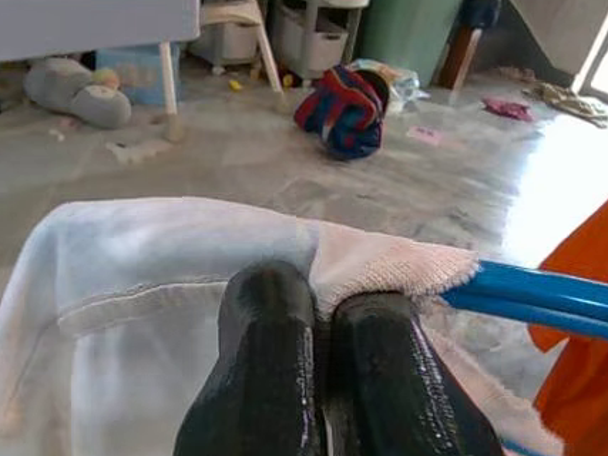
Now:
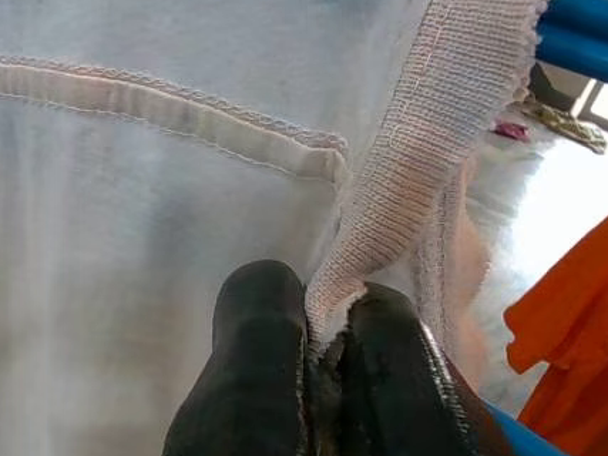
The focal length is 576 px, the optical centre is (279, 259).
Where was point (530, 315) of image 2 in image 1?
hidden
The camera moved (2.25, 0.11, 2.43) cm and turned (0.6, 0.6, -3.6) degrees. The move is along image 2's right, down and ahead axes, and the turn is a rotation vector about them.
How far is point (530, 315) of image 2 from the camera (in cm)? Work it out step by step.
Match in image 1: hidden, so can't triangulate
Depth by eye ≈ 70.6 cm
